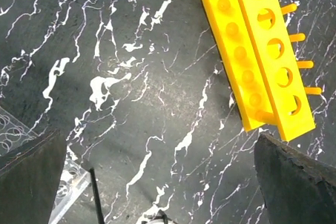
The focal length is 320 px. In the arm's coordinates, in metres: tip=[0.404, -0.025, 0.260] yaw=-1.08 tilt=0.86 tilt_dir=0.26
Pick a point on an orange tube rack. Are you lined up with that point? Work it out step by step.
Orange tube rack: pixel (254, 30)
Where the gripper would land if lowered vertically: (108, 106)
Offset right in the picture ≈ 0.137 m
Offset up in the picture ≈ 0.080 m
Picture right, in the arm's axes = (cos(yaw), sin(yaw)) = (cos(-1.08), sin(-1.08)) = (0.471, -0.882)
Picture up, in the arm's axes = (-sin(yaw), cos(yaw)) = (0.882, 0.471)
Move = offset right × picture right + offset up × picture up = 0.137 × (0.471, -0.882) + 0.080 × (0.882, 0.471) = (0.135, -0.083) m
Goal = tip + move = (0.404, -0.025) + (0.135, -0.083) = (0.539, -0.108) m
Length of the move = √(0.135² + (-0.083)²) = 0.158 m
Lined up (within 0.02 m)? 0.158 ≥ 0.02, so no
